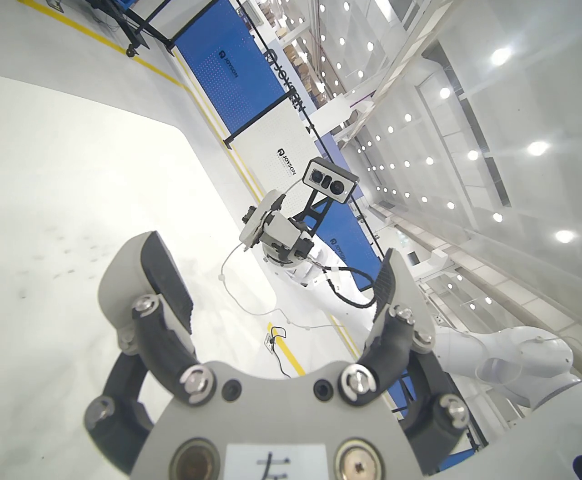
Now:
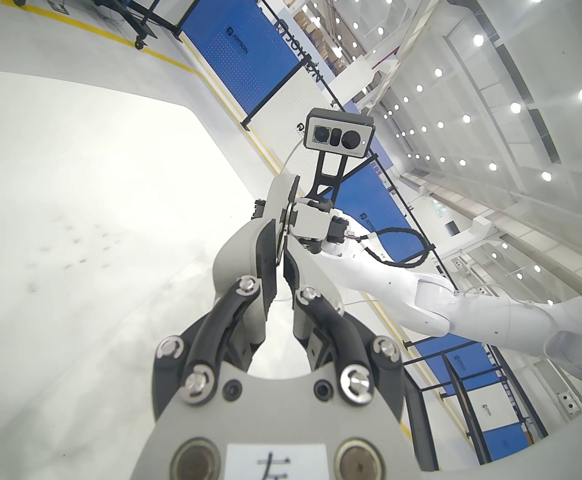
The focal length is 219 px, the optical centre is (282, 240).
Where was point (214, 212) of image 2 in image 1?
[196, 231]
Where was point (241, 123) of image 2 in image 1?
[223, 141]
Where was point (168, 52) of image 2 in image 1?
[158, 63]
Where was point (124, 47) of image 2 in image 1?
[115, 53]
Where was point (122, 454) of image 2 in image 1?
[97, 459]
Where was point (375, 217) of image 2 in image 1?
[344, 243]
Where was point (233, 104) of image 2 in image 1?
[218, 122]
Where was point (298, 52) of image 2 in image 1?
[284, 81]
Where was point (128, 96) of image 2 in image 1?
[124, 113]
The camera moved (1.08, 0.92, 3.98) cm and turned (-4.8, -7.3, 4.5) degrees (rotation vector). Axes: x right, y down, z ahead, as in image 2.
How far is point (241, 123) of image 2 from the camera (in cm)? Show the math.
In image 1: (223, 141)
Lens distortion: small
With the camera's turn undone = (223, 141) rotated by (4.8, 7.3, -4.5) degrees = (242, 125)
Disparity in y = 125 - 123 = 2 px, too small to triangulate
Estimated depth ≈ 277.3 cm
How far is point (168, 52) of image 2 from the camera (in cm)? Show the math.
In image 1: (158, 63)
Lens distortion: too large to triangulate
Estimated depth ≈ 218.2 cm
